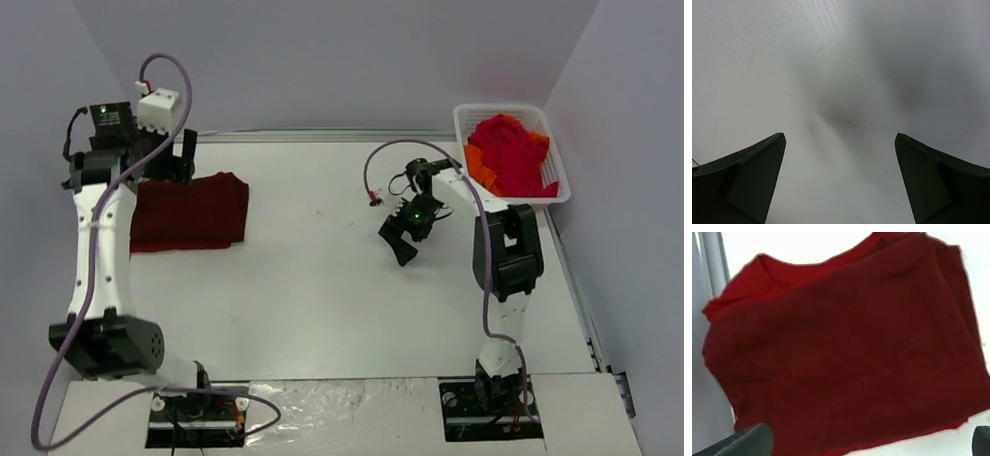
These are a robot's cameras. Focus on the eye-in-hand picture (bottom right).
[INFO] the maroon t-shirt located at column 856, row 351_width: 31 centimeters
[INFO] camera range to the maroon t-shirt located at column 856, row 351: 42 centimeters
